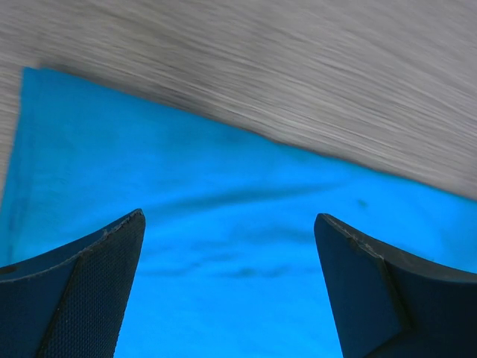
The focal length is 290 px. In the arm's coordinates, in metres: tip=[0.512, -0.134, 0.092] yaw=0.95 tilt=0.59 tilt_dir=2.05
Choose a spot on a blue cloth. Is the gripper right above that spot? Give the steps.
Blue cloth: at (229, 283)
Where the gripper would land: (203, 172)
Error right in the image ≈ 0.019 m
Error up in the image ≈ -0.109 m
Image right, in the arm's axes = (cos(yaw), sin(yaw)) = (cos(0.95), sin(0.95)) = (0.582, 0.813)
Image up, in the arm's axes = (-sin(yaw), cos(yaw)) = (-0.813, 0.582)
Move = error right × image right + error up × image up = 0.019 × (0.582, 0.813) + (-0.109) × (-0.813, 0.582) = (0.100, -0.048) m
Goal = tip + move = (0.512, -0.134) + (0.100, -0.048) = (0.612, -0.182) m
Length of the move = √(0.100² + (-0.048)²) = 0.111 m
Lined up (within 0.02 m)? 0.111 ≥ 0.02, so no
